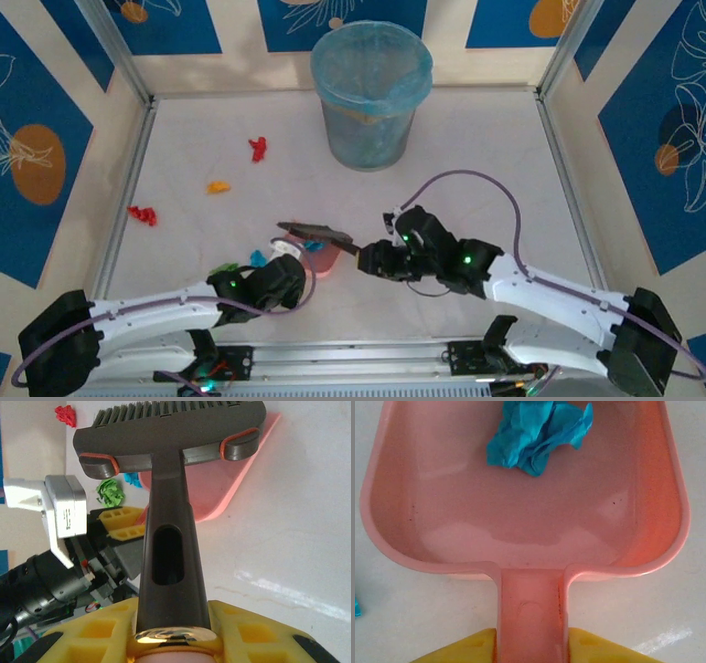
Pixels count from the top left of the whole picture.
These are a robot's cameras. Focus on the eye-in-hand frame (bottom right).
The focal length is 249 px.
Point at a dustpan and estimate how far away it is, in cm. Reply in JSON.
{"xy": [515, 537], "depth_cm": 13.5}
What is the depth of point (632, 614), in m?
0.13
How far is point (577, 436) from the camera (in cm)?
12.5
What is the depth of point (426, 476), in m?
0.14
